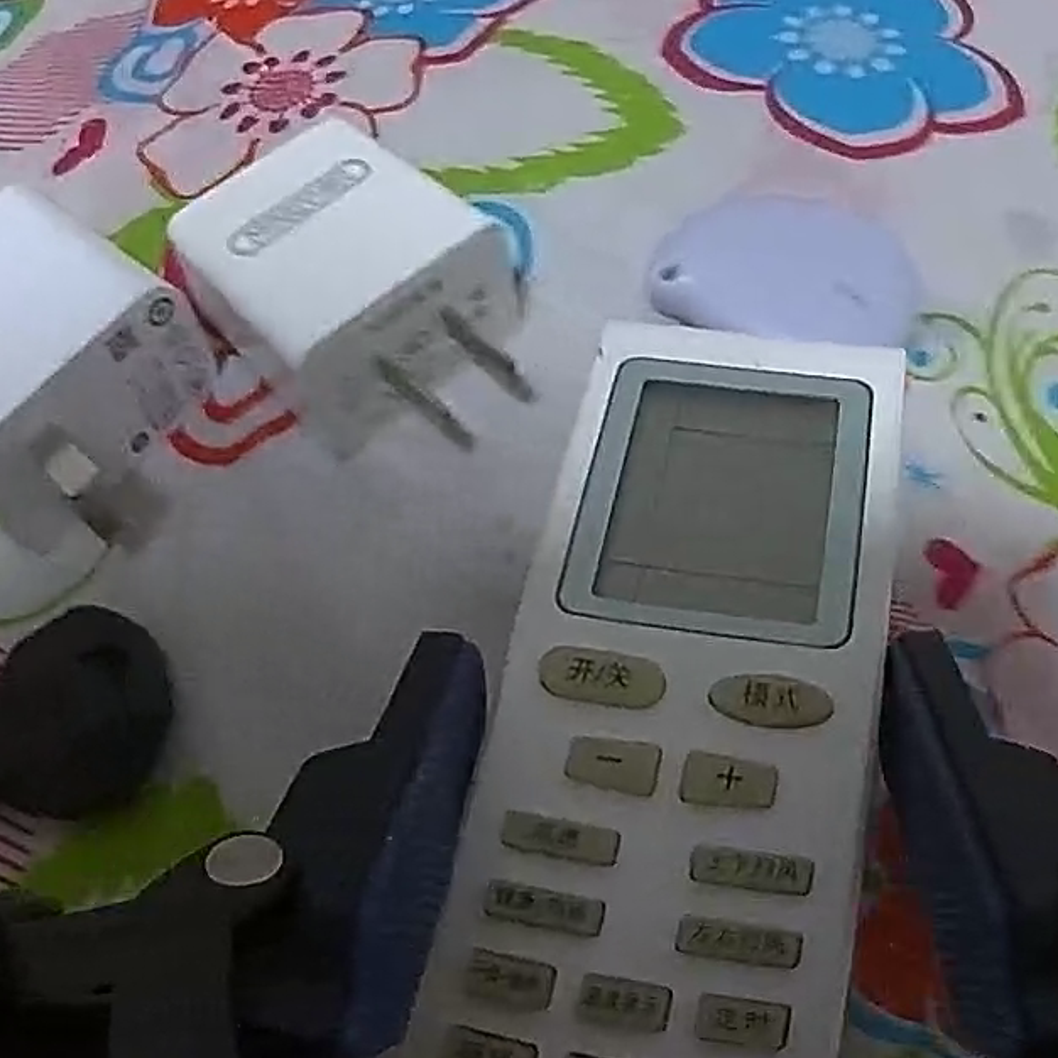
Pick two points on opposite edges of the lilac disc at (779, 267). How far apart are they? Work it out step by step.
True size ≈ 4.6 cm
Opposite edges: (651, 255), (922, 281)
Size in pixels = √((922 - 651)² + (281 - 255)²) = 272 px
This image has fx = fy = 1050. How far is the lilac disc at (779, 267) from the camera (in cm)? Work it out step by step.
Distance from the camera = focal length · true size / size in pixels = 1050 · 4.6 / 272 = 17.8 cm
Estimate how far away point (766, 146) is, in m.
0.204
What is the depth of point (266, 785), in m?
0.124
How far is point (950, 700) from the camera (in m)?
0.101
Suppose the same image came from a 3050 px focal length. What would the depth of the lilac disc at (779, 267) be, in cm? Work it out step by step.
Distance from the camera = focal length · true size / size in pixels = 3050 · 4.6 / 272 = 51.6 cm
